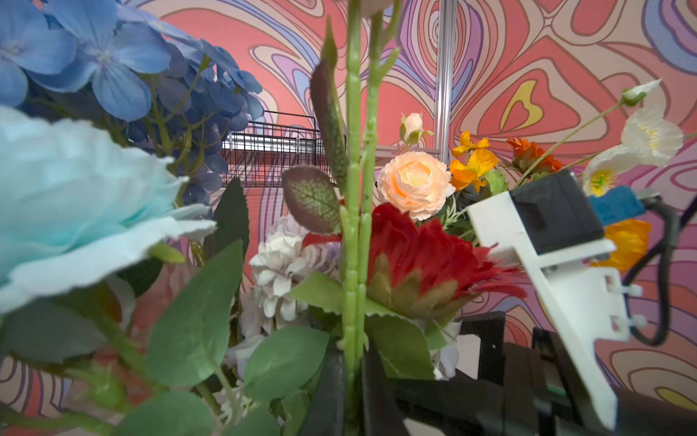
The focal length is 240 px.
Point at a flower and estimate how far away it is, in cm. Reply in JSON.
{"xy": [415, 185], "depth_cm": 26.5}
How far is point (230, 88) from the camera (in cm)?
17.0
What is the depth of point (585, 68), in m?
0.457
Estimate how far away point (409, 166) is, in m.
0.272
